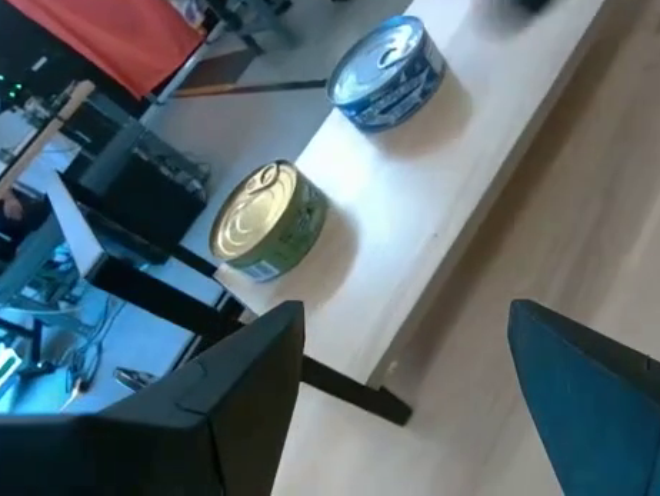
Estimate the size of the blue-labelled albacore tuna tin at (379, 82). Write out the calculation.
True size ≈ 8.0 cm
Edge pixels: (342, 112), (432, 40)
Apparent size = √((432 - 342)² + (112 - 40)²) = 115 px
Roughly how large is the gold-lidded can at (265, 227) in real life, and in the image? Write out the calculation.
True size ≈ 7.8 cm
Edge pixels: (238, 270), (302, 173)
Apparent size = √((302 - 238)² + (270 - 173)²) = 116 px
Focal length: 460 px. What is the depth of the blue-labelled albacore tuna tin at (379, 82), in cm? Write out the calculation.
Distance = focal length · true size / apparent size = 460 · 8.0 / 115 = 32.0 cm
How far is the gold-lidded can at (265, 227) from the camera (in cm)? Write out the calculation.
Distance = focal length · true size / apparent size = 460 · 7.8 / 116 = 30.9 cm
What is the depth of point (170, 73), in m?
4.134
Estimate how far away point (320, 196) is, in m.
0.330
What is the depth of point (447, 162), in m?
0.282
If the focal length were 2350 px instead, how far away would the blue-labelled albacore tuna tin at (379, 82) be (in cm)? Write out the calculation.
Distance = focal length · true size / apparent size = 2350 · 8.0 / 115 = 163.5 cm
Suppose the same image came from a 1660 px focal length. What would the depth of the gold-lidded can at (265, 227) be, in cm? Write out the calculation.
Distance = focal length · true size / apparent size = 1660 · 7.8 / 116 = 111.6 cm
